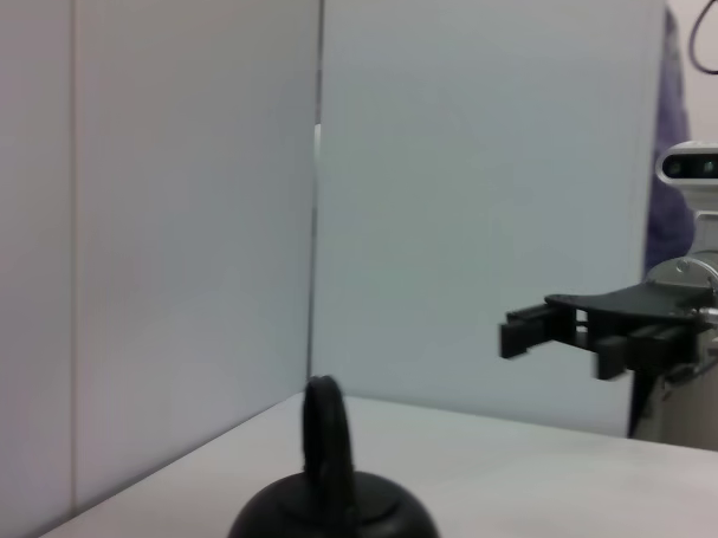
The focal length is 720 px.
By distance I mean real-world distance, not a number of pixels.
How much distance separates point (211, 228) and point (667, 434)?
5.485ft

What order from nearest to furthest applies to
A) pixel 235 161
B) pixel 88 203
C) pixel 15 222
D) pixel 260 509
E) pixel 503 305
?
pixel 260 509, pixel 15 222, pixel 88 203, pixel 235 161, pixel 503 305

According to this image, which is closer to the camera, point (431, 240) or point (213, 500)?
point (213, 500)

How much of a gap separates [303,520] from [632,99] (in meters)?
0.616

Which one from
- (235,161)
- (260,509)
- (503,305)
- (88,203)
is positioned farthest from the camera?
(503,305)

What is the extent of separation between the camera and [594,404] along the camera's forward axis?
32.95 inches

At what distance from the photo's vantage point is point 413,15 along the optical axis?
34.83 inches

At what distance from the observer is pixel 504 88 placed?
0.846m

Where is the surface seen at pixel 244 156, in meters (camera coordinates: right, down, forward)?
(-0.125, -0.123, 0.785)

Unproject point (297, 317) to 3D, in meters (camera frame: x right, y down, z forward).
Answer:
(-0.080, 0.063, 0.933)

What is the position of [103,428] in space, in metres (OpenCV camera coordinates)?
(-0.220, 0.138, 0.623)

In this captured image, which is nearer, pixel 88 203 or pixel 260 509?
pixel 260 509

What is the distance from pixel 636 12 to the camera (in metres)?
0.787

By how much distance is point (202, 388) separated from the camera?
752 millimetres

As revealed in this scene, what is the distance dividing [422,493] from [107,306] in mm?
321

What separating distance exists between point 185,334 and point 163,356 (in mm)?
35

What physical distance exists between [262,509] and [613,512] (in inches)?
13.86

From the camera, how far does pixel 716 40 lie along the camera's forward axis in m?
2.018

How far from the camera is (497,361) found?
878 mm

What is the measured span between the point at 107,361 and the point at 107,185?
0.150m

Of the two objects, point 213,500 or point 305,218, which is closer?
point 213,500

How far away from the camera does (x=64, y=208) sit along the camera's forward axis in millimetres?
558

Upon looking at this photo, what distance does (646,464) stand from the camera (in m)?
0.732
